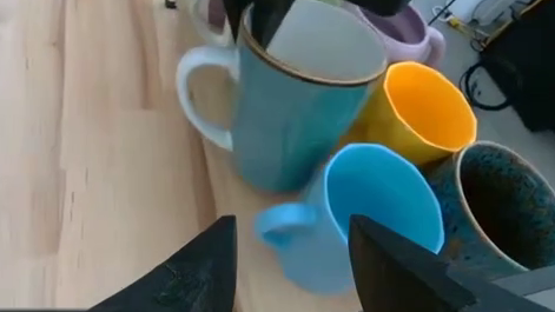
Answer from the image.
Query: Which side of the frame, left or right, would you cut away to lose the dark brown speckled mug near (510, 204) while keeping the purple mug near (404, 31)?
Result: Right.
Query: Turning the photo 90 degrees so its right edge becomes the bottom, would the orange mug near (423, 108) be above or below the gripper?
Result: Below.
Query: Does the left half of the photo contain less or more of the dark brown speckled mug near (510, 204) than the right half?
Result: Less.
Query: Suppose the purple mug near (404, 31) gets flicked horizontally so it crosses the whole picture before leaving. Does it go right or left?
Result: Left.
